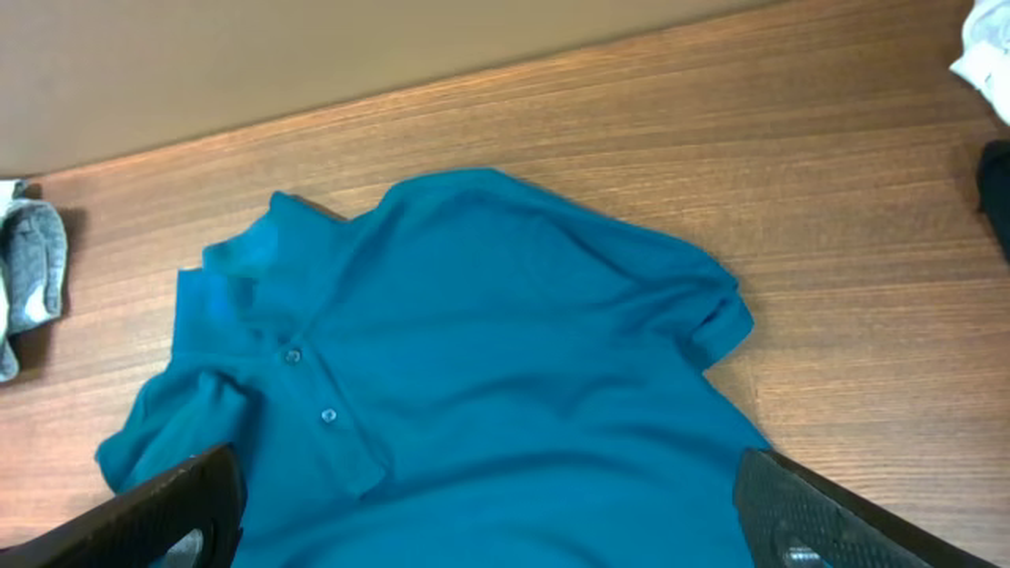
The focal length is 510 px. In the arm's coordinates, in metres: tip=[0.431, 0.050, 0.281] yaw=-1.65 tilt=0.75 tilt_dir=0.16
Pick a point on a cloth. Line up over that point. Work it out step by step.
Cloth: at (444, 352)
Going straight down, the gripper lands at: (584, 446)
Error right in the picture ≈ -0.107 m
Error up in the picture ≈ 0.069 m
Picture right, in the arm's axes = (cos(yaw), sin(yaw)) = (cos(-1.65), sin(-1.65)) = (-0.079, -0.997)
Picture up, in the arm's axes = (-sin(yaw), cos(yaw)) = (0.997, -0.079)
Move = error right × picture right + error up × picture up = -0.107 × (-0.079, -0.997) + 0.069 × (0.997, -0.079) = (0.077, 0.101) m
Target = tip + move = (0.431, 0.050) + (0.077, 0.101) = (0.508, 0.151) m
Distance to move = √(0.077² + 0.101²) = 0.127 m
Lined up before the move (within 0.02 m)? 0.127 ≥ 0.02, so no
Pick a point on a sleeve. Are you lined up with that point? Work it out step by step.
Sleeve: at (619, 273)
Going straight down, the gripper lands at: (584, 446)
Error right in the picture ≈ 0.030 m
Error up in the picture ≈ 0.121 m
Picture right, in the arm's axes = (cos(yaw), sin(yaw)) = (cos(-1.65), sin(-1.65)) = (-0.079, -0.997)
Picture up, in the arm's axes = (-sin(yaw), cos(yaw)) = (0.997, -0.079)
Move = error right × picture right + error up × picture up = 0.030 × (-0.079, -0.997) + 0.121 × (0.997, -0.079) = (0.118, -0.039) m
Target = tip + move = (0.431, 0.050) + (0.118, -0.039) = (0.549, 0.011) m
Distance to move = √(0.118² + (-0.039)²) = 0.124 m
Lined up (within 0.02 m)? 0.124 ≥ 0.02, so no
